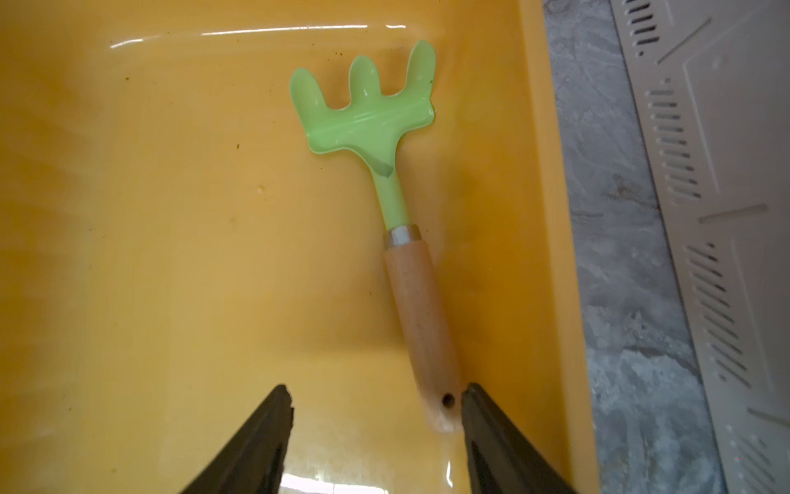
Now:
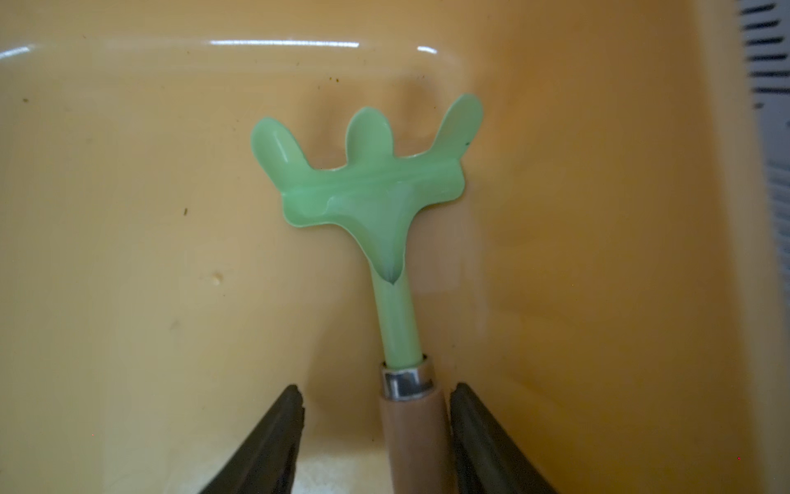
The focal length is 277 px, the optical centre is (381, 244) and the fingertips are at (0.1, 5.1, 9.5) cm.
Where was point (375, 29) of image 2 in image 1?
[365, 14]
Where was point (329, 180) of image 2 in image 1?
[340, 118]
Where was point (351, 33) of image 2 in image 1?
[349, 18]
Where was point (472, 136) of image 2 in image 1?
[432, 75]
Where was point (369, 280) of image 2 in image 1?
[371, 181]
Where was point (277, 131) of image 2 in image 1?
[307, 78]
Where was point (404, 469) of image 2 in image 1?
[402, 286]
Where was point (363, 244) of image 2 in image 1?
[365, 157]
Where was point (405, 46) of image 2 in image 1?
[385, 25]
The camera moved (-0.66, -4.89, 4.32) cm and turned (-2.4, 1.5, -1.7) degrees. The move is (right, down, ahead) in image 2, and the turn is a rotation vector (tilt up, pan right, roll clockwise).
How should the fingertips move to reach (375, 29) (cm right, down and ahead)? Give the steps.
In image 1: (365, 14)
Lens distortion: small, but non-square pixels can throw off triangulation
Estimated depth ≈ 10.9 cm
Right of the camera ≈ -0.2 cm
Down from the camera ≈ -7.9 cm
Offset = (right, down, depth) − fingertips = (-0.2, -7.9, 10.9) − (0.1, 5.1, 9.5) = (-0.3, -13.0, 1.4) cm
Between the fingers? no
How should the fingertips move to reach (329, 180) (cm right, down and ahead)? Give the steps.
In image 1: (340, 118)
Lens distortion: small, but non-square pixels can throw off triangulation
Estimated depth ≈ 10.1 cm
Right of the camera = (x − centre x) × depth / focal length = (329 − 381) × 10.1 / 277 = -1.9 cm
Down from the camera = (y − centre y) × depth / focal length = (180 − 244) × 10.1 / 277 = -2.3 cm
Offset = (right, down, depth) − fingertips = (-1.9, -2.3, 10.1) − (0.1, 5.1, 9.5) = (-2.0, -7.4, 0.6) cm
Between the fingers? no
